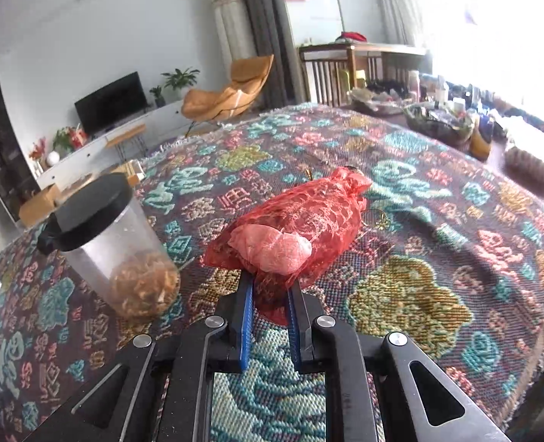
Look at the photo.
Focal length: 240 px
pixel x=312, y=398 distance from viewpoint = 0.4 ft.
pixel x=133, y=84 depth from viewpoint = 6.8 ft.
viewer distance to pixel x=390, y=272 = 0.6 ft.
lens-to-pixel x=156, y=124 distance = 7.7 ft.
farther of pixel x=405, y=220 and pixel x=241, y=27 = Pixel x=241, y=27.
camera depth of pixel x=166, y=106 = 7.5 ft.
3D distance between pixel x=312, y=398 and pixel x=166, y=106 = 9.5 ft.
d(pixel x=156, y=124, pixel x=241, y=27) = 4.9 ft.
